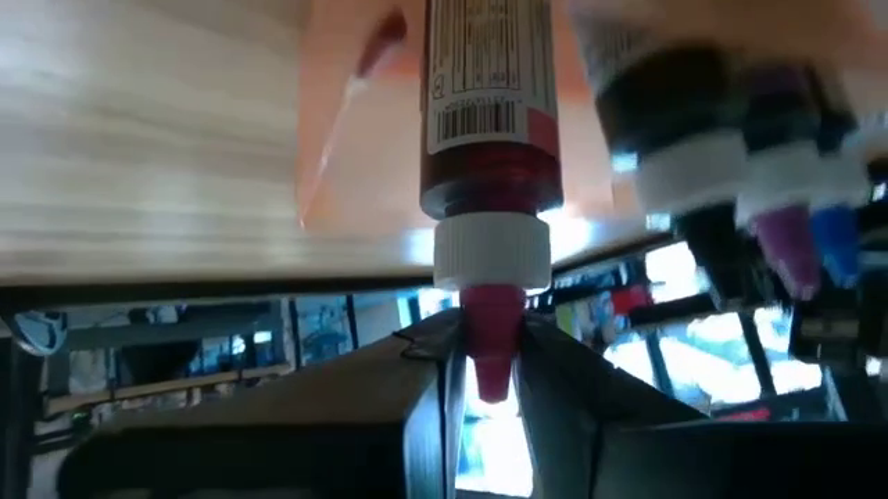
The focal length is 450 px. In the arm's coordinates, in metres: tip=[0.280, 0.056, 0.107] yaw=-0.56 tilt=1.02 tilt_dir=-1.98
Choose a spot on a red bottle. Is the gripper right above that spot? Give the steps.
Red bottle: at (489, 125)
Where the gripper would land: above the image
Gap right in the image ~ 0.007 m
Gap up in the image ~ 0.019 m (as if seen from straight overhead; perspective puts the point's pixel below the landing spot)
Image right, in the arm's axes = (cos(yaw), sin(yaw)) = (cos(-0.56), sin(-0.56)) = (0.847, -0.531)
Image up, in the arm's axes = (-sin(yaw), cos(yaw)) = (0.531, 0.847)
Move = gap right * image right + gap up * image up = 0.007 * (0.847, -0.531) + 0.019 * (0.531, 0.847) = (0.016, 0.012) m
New position = tip + move = (0.280, 0.056) + (0.016, 0.012) = (0.296, 0.068) m
Distance to move = sqrt(0.016**2 + 0.012**2) = 0.02000 m
Lined up (within 0.02 m)? 0.02000 >= 0.02, so no
